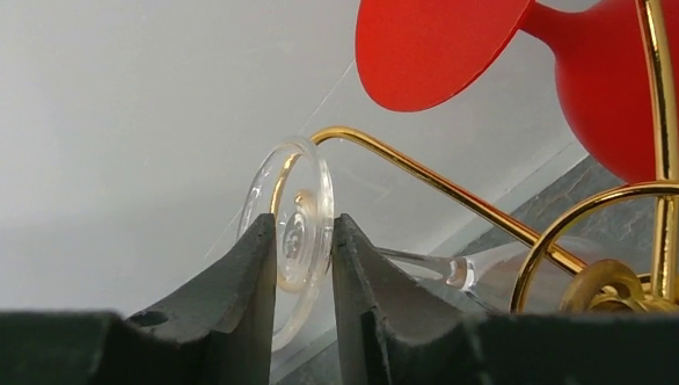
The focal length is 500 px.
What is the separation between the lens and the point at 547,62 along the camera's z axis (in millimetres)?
409

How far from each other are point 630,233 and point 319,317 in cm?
42.8

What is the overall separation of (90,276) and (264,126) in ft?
0.992

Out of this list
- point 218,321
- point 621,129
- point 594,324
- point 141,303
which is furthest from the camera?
point 141,303

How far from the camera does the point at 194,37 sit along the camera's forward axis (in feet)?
1.130

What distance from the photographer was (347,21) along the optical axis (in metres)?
0.353

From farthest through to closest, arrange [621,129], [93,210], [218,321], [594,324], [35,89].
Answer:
[93,210], [35,89], [621,129], [218,321], [594,324]

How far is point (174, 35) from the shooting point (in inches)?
13.41

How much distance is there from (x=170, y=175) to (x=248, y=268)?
379 mm

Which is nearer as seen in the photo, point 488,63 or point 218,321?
point 218,321

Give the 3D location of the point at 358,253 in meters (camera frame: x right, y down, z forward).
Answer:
(0.004, 0.013, 0.109)

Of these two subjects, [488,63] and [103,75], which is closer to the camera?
[488,63]

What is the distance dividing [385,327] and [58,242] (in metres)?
0.528

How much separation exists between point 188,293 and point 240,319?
18 mm

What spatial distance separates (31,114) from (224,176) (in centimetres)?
16.7

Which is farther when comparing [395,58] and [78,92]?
[78,92]

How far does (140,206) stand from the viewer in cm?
48.0

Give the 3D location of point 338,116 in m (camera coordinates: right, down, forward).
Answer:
(-0.001, -0.065, 0.425)

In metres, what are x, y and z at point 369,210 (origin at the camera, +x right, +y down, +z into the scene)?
(0.030, 0.018, 0.537)

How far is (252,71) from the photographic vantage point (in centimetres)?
37.4

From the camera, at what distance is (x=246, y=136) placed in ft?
1.402

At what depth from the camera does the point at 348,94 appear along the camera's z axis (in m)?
0.406

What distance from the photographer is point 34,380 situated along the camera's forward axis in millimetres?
31
